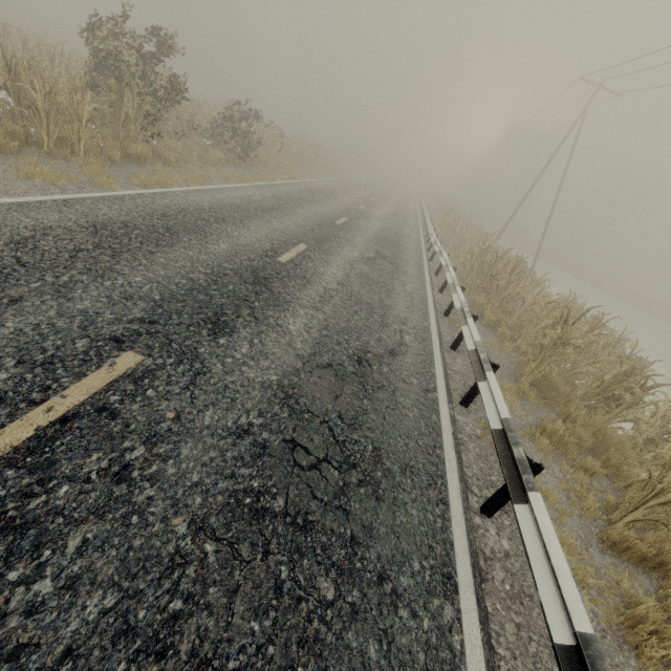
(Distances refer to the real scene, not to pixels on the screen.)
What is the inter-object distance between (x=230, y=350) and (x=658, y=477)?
18.4ft

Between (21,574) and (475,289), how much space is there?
40.1 feet

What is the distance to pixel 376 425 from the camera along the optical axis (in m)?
4.00

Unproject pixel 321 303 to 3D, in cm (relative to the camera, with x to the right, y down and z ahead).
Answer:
(-26, -58, 607)

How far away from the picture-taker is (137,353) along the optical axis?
3373 mm

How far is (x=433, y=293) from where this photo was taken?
33.7ft

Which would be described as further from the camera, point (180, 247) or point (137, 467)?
point (180, 247)

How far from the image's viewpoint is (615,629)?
321 cm

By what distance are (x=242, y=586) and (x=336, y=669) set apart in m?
0.73

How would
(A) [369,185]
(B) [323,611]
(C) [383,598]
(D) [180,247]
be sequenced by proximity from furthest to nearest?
(A) [369,185]
(D) [180,247]
(C) [383,598]
(B) [323,611]

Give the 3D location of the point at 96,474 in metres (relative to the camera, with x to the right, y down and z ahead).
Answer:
(-1.66, 0.97, 2.33)

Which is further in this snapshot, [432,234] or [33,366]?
[432,234]

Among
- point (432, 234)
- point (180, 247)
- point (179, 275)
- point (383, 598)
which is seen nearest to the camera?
point (383, 598)

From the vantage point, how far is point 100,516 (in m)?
2.14

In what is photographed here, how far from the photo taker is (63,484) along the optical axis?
7.23ft

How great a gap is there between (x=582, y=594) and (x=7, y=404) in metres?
5.47

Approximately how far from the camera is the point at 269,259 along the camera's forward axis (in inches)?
268

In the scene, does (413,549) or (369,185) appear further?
(369,185)

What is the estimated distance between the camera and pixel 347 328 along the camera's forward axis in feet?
18.7

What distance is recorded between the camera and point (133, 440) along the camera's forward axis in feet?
8.63

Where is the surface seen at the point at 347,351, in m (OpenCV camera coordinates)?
(0.18, 0.25, 5.09)
